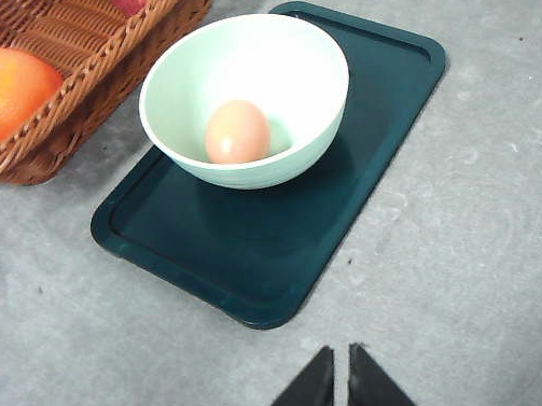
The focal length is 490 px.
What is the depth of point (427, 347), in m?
0.29
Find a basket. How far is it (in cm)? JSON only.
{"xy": [105, 52], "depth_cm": 33.3}
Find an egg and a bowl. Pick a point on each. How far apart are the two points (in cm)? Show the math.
Egg: at (238, 134), depth ≈ 30.9 cm
Bowl: at (279, 63), depth ≈ 35.2 cm
Offset across the image ≈ 6.4 cm
Depth offset = 35.2 - 30.9 = 4.3 cm
Total distance = √(offset across the image² + depth offset²) = √(6.4² + 4.3²) = 7.7 cm
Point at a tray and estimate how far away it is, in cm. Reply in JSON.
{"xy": [248, 251], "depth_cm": 31.9}
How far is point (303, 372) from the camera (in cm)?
10.9
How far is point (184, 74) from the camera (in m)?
0.34
